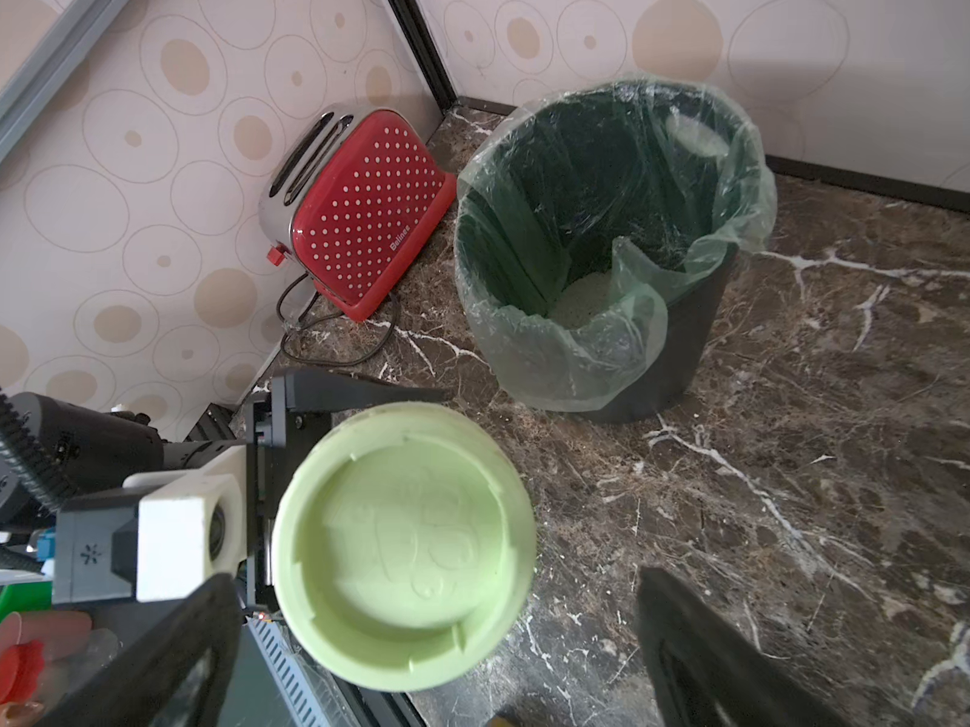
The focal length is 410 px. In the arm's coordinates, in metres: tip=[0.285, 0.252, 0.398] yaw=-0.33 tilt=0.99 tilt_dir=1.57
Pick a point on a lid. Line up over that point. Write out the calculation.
Lid: at (404, 554)
Where the gripper would land: (487, 588)
Gap right in the image ≈ -0.022 m
Gap up in the image ≈ 0.008 m
Image right, in the arm's axes = (cos(yaw), sin(yaw)) = (cos(-0.33), sin(-0.33)) = (0.946, -0.324)
Image up, in the arm's axes = (-sin(yaw), cos(yaw)) = (0.324, 0.946)
Move = gap right * image right + gap up * image up = -0.022 * (0.946, -0.324) + 0.008 * (0.324, 0.946) = (-0.018, 0.015) m
Target = tip + move = (0.285, 0.252) + (-0.018, 0.015) = (0.267, 0.267) m
Distance to move = sqrt((-0.018)^2 + 0.015^2) = 0.023 m
Lined up already (within 0.02 m)? 0.023 >= 0.02, so no
